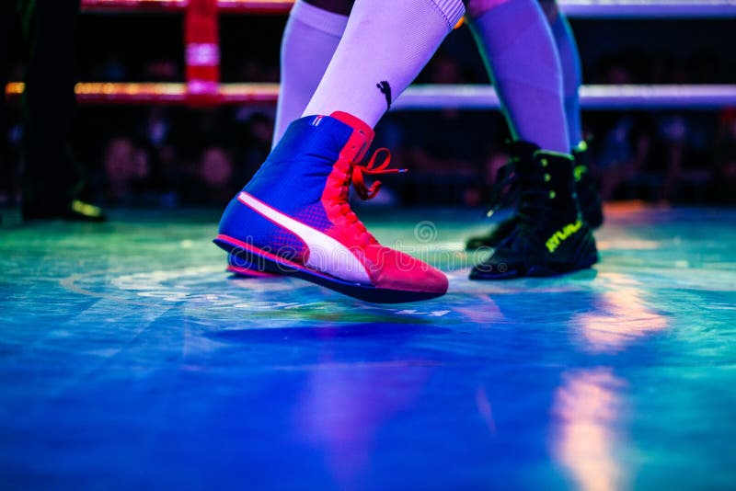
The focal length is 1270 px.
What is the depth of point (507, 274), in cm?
188.0
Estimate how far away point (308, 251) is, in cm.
149.6
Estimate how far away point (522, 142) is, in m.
1.956
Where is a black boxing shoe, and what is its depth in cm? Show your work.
Position in the image: (541, 223)
Edge pixels: (528, 275), (559, 154)
Size in the image = sqrt((559 - 528)**2 + (275 - 154)**2) = 125 px
Physical size ~ 19.1 cm
Distance from the camera = focal length * physical size / size in the image = 1270 * 19.1 / 125 = 194.1 cm
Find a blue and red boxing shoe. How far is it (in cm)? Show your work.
Position in the image: (319, 219)
Edge pixels: (264, 164), (419, 300)
Size in the image = sqrt((419 - 264)**2 + (300 - 164)**2) = 206 px
Physical size ~ 24.6 cm
Distance from the camera = focal length * physical size / size in the image = 1270 * 24.6 / 206 = 151.7 cm
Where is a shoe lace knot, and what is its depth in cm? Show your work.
Position in the image: (373, 171)
Edge pixels: (357, 192), (390, 152)
Size in the image = sqrt((390 - 357)**2 + (192 - 152)**2) = 52 px
Physical size ~ 6.5 cm
Distance from the camera = focal length * physical size / size in the image = 1270 * 6.5 / 52 = 158.8 cm
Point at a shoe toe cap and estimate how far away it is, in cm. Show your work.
Position in the image: (407, 273)
Edge pixels: (373, 264), (447, 285)
Size in the image = sqrt((447 - 373)**2 + (285 - 264)**2) = 77 px
Physical size ~ 9.2 cm
Distance from the camera = focal length * physical size / size in the image = 1270 * 9.2 / 77 = 151.7 cm
